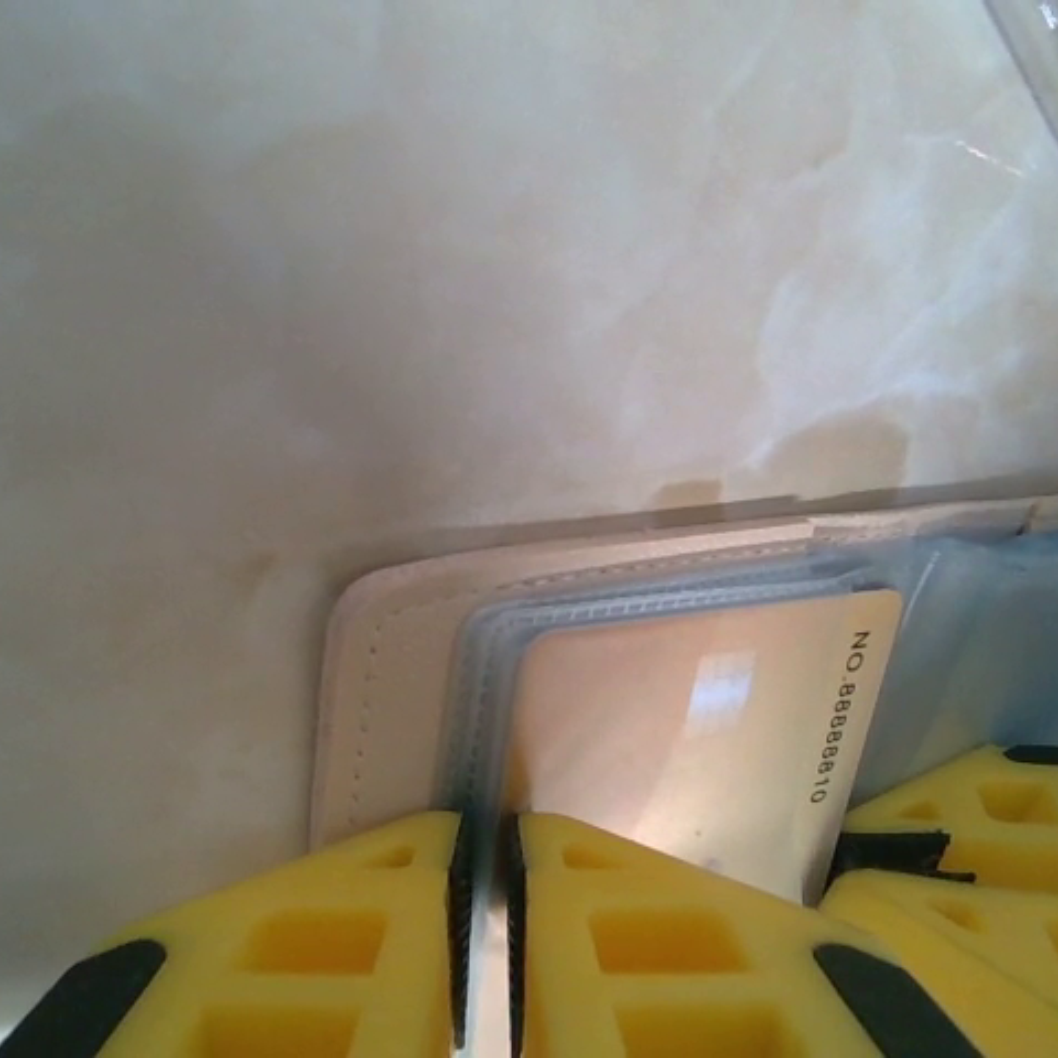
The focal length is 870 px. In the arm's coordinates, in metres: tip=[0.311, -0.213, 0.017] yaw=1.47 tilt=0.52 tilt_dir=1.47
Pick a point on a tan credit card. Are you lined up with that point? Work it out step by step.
Tan credit card: pixel (695, 728)
Where the gripper would land: (488, 852)
Error right in the picture ≈ 0.024 m
Error up in the picture ≈ 0.009 m
Picture right, in the arm's axes = (cos(yaw), sin(yaw)) = (cos(1.47), sin(1.47)) = (0.101, 0.995)
Picture up, in the arm's axes = (-sin(yaw), cos(yaw)) = (-0.995, 0.101)
Move = error right × picture right + error up × picture up = 0.024 × (0.101, 0.995) + 0.009 × (-0.995, 0.101) = (-0.007, 0.025) m
Target = tip + move = (0.311, -0.213) + (-0.007, 0.025) = (0.304, -0.188) m
Distance to move = √((-0.007)² + 0.025²) = 0.026 m
Lined up (within 0.02 m)? 0.026 ≥ 0.02, so no
